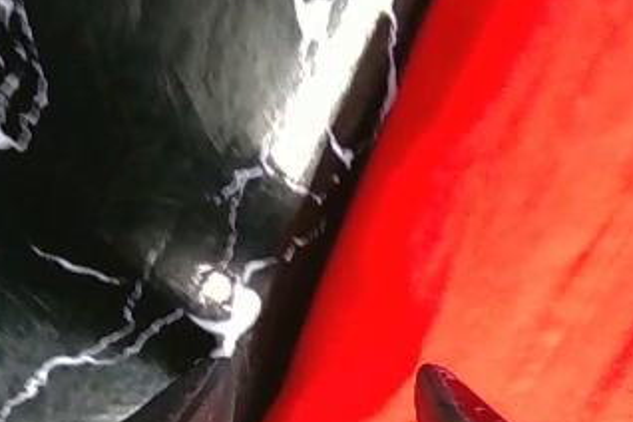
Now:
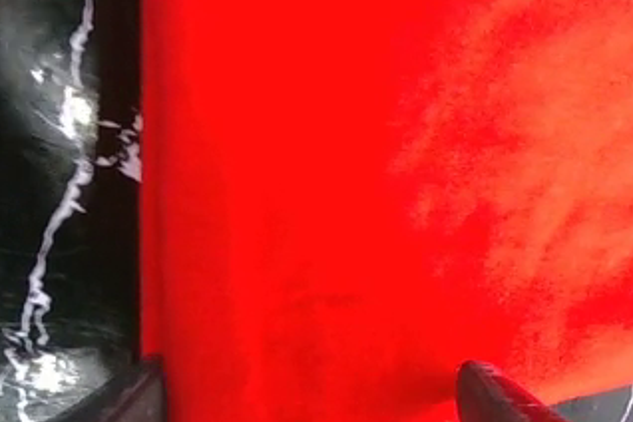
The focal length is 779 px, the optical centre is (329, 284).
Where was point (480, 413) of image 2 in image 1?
on the gripper
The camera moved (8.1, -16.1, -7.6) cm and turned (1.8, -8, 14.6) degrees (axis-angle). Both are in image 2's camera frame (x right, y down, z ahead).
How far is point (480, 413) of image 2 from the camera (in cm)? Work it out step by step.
Match in image 1: it moves with the camera, so can't triangulate
Depth ≈ 14.3 cm
